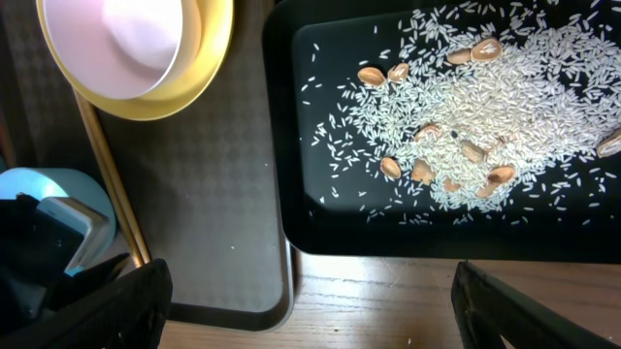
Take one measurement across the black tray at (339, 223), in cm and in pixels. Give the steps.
Real span ≈ 23.5 cm
Opposite edges: (273, 131), (608, 131)
Span in pixels = 608 - 273 = 335 px
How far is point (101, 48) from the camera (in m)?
0.270
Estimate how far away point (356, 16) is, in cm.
23.6
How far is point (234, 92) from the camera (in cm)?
27.1
